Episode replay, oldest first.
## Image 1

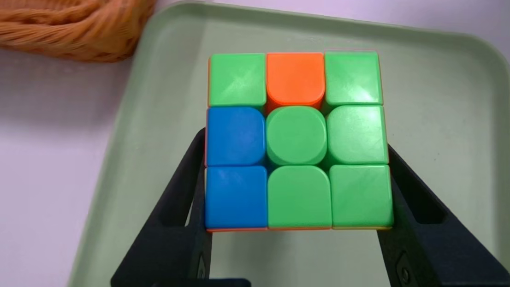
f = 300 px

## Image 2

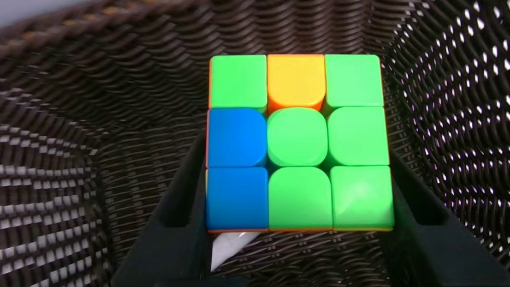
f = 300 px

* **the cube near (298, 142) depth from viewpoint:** 9.9 centimeters.
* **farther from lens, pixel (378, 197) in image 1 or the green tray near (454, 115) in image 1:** The green tray near (454, 115) in image 1.
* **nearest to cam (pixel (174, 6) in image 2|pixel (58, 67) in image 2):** Pixel (174, 6) in image 2.
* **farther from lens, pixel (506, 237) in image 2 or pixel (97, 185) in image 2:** Pixel (97, 185) in image 2.
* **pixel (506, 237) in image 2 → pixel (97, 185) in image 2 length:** 26.5 centimeters.
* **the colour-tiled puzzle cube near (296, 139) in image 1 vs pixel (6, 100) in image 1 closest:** The colour-tiled puzzle cube near (296, 139) in image 1.
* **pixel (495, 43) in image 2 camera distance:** 13.9 centimeters.
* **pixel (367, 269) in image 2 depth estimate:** 18.4 centimeters.
